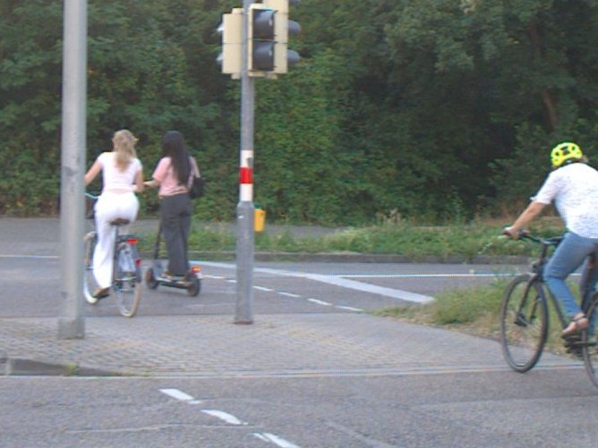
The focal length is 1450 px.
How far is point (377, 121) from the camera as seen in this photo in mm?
34783

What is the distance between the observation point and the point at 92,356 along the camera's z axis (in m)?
10.5

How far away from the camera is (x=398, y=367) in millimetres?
11105

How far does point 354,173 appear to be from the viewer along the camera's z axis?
108 feet

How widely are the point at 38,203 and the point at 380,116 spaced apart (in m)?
8.74

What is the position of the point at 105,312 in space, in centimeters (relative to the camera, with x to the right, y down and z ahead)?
(-190, 83, 1410)

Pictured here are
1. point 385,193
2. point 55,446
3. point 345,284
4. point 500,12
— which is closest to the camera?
point 55,446

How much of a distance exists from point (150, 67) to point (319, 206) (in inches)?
183

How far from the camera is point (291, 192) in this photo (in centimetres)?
3097

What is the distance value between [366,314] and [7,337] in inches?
186

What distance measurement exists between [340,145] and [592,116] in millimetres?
5925

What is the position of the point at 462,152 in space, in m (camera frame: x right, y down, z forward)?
(4.32, -1.83, 38.84)

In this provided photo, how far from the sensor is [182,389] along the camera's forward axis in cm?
944

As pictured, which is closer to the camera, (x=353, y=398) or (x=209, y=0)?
(x=353, y=398)

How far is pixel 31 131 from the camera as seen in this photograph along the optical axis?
103 ft

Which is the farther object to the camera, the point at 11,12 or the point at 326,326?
the point at 11,12

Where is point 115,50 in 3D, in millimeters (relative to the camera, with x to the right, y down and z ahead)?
(-3940, -3552, 30711)

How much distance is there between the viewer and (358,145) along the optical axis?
35.5m

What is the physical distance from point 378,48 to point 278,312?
18978 millimetres

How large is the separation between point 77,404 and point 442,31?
2153 centimetres

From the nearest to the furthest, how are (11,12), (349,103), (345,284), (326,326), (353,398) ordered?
(353,398) → (326,326) → (345,284) → (11,12) → (349,103)

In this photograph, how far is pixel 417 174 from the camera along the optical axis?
3617 cm
